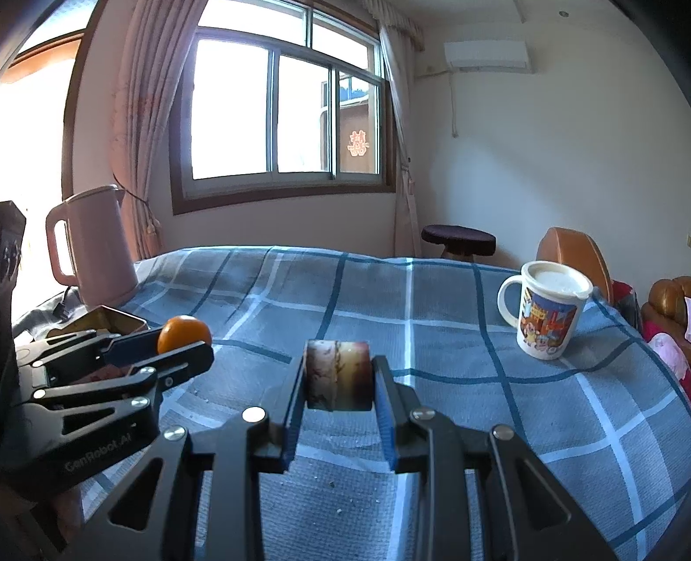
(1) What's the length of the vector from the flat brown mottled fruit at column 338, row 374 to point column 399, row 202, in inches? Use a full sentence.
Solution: Between the flat brown mottled fruit at column 338, row 374 and point column 399, row 202, the distance is 96.4 in.
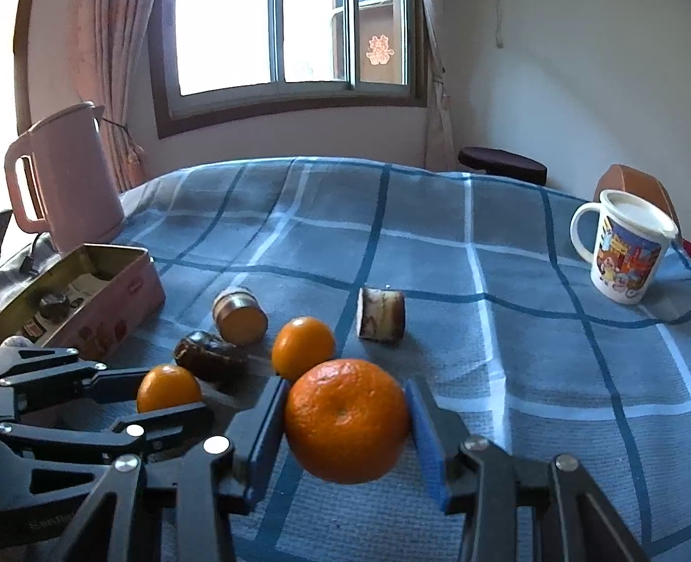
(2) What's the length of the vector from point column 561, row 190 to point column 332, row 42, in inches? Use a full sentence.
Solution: Between point column 561, row 190 and point column 332, row 42, the distance is 73.6 in.
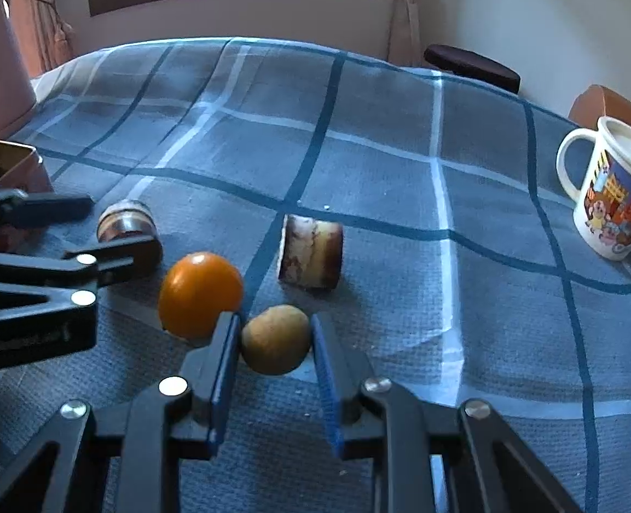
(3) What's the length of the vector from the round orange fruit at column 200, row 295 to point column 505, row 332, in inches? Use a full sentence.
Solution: Between the round orange fruit at column 200, row 295 and point column 505, row 332, the distance is 6.2 in.
